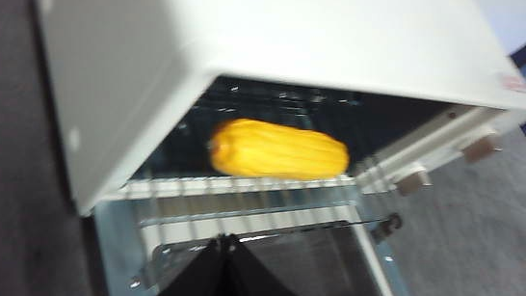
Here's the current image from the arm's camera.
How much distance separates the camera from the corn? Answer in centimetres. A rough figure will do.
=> 29 centimeters
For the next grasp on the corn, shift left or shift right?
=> right
